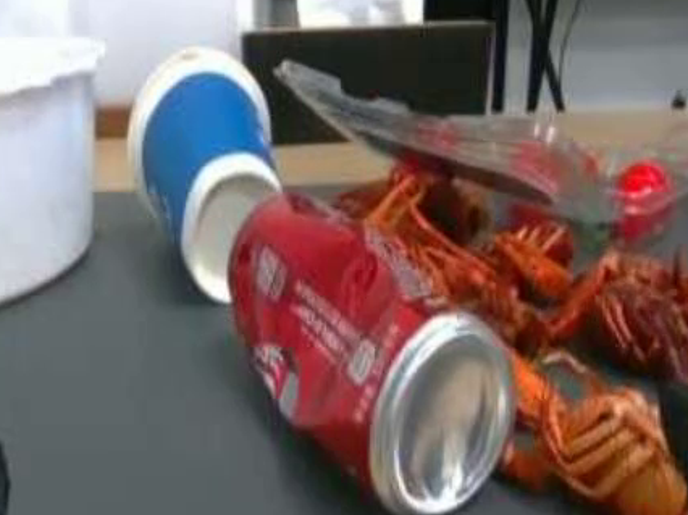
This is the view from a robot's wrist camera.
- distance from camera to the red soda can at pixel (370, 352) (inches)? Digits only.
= 10.0
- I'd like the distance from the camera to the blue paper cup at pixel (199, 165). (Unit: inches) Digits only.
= 16.1
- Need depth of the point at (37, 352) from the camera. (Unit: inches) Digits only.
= 14.5
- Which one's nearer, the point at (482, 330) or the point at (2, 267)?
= point at (482, 330)
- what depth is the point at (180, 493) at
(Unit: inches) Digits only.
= 10.8
